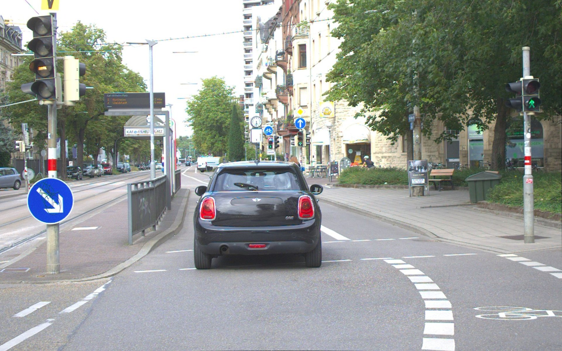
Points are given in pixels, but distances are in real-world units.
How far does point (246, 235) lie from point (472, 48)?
17564mm

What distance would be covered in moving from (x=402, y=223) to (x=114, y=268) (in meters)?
11.5

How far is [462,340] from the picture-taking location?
328 inches

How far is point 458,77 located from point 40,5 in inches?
718

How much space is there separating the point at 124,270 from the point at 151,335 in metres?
4.93

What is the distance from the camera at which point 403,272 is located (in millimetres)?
12865

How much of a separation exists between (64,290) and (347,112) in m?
55.1

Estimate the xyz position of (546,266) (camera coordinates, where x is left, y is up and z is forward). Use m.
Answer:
(-3.54, -1.24, 13.29)

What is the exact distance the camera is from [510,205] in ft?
78.0

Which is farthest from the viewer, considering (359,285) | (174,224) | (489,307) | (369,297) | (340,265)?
(174,224)

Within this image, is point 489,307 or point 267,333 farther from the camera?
point 489,307

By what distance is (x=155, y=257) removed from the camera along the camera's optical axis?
50.7 feet

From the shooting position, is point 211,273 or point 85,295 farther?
point 211,273

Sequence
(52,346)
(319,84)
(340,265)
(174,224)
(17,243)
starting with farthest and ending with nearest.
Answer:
(319,84) → (174,224) → (17,243) → (340,265) → (52,346)

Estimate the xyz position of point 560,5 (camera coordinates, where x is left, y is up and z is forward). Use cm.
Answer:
(-596, 352, 2126)

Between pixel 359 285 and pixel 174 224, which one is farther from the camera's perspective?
pixel 174 224

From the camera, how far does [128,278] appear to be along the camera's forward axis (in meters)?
12.7

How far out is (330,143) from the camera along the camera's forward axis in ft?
236

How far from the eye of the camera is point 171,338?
834 cm

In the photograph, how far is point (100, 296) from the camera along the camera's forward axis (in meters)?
11.0

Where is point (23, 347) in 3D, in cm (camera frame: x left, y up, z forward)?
(209, -143, 820)

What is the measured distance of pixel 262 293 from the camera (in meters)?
11.0

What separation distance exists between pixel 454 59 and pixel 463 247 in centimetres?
901
